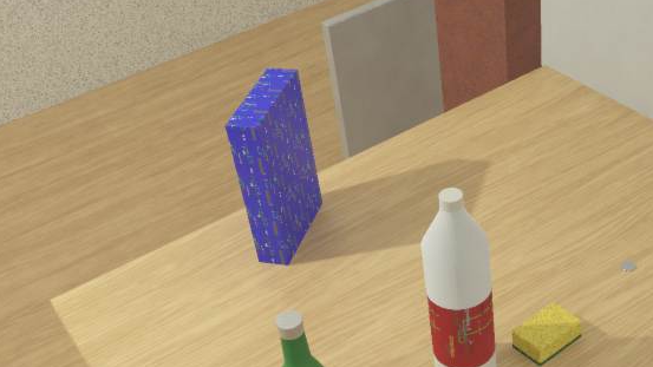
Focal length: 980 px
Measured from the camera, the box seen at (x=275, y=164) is 1.6m away.
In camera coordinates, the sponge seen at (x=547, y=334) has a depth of 1.4m.
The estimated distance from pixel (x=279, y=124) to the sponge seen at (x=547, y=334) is 0.5m.
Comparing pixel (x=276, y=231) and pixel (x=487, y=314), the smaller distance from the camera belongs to pixel (x=487, y=314).
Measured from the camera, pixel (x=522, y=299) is 1.5m away.
